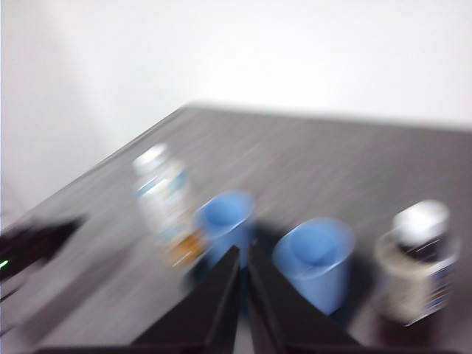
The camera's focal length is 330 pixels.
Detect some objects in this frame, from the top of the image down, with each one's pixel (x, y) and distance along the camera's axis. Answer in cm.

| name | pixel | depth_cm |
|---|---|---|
| white plastic bottle | [163, 189] | 50.5 |
| blue cup | [223, 220] | 54.6 |
| blue cup | [313, 257] | 47.0 |

